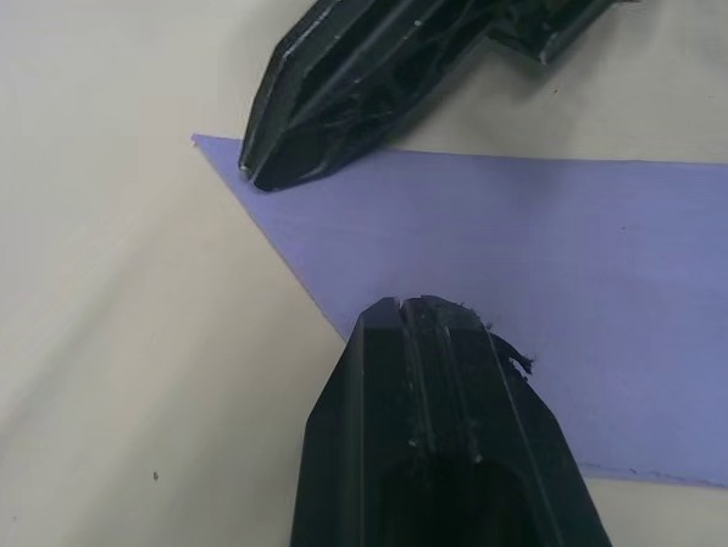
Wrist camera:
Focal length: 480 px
Distance of point (496, 300) from the lens?
a: 60.6 centimetres
b: 32.8 centimetres
c: 17.7 centimetres
d: 9.6 centimetres
=> d
how far is point (206, 330) from point (537, 260) in real life
a: 0.7 centimetres
b: 7.1 centimetres
c: 1.5 centimetres
d: 3.3 centimetres
=> b
Can you tell how far point (537, 260) is from the camera?
a: 19.6 centimetres
b: 5.1 centimetres
c: 10.0 centimetres
=> c
Find the depth of point (395, 224).
a: 5.6 centimetres
b: 10.8 centimetres
=> b
